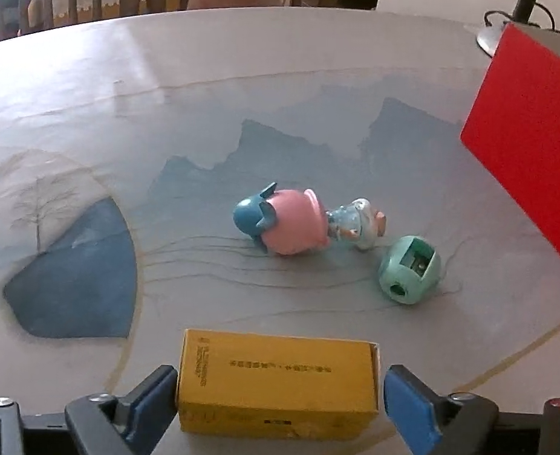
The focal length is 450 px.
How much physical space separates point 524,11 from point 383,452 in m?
0.628

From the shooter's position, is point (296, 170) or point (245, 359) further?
point (296, 170)

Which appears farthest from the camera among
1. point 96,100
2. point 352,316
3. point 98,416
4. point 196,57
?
point 196,57

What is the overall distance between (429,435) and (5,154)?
29.2 cm

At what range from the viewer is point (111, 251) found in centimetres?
21.7

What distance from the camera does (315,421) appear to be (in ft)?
0.463

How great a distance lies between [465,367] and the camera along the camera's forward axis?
19.5cm

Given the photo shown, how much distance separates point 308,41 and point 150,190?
274 millimetres

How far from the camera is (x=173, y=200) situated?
0.249 meters

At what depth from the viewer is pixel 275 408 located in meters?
0.132

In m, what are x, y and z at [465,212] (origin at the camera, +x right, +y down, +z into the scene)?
(0.120, -0.011, 0.278)

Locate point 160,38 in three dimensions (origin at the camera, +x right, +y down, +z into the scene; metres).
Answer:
(-0.116, -0.187, 0.407)

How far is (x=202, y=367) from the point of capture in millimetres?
139

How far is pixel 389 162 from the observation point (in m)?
0.304

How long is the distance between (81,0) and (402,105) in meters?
0.740

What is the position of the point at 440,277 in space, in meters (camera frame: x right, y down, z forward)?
(0.087, 0.026, 0.235)

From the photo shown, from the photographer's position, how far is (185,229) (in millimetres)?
234

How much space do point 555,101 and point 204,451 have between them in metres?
0.283

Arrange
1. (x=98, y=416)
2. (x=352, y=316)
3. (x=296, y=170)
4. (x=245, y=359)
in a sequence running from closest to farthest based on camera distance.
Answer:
(x=98, y=416), (x=245, y=359), (x=352, y=316), (x=296, y=170)

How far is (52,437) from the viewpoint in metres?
0.084

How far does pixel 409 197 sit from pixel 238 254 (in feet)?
0.394
